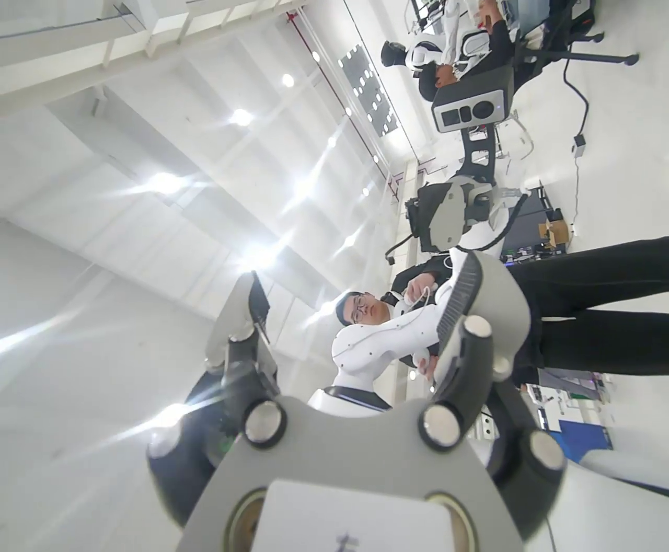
Pixel (258, 38) appears at a camera distance of 5.17m.
Pixel (125, 64) appears at a camera distance of 3.34m.
Pixel (530, 266) appears at a camera distance of 0.77m.
Pixel (81, 397) appears at a camera distance of 2.82m.
Pixel (100, 100) appears at a camera distance of 3.44m.
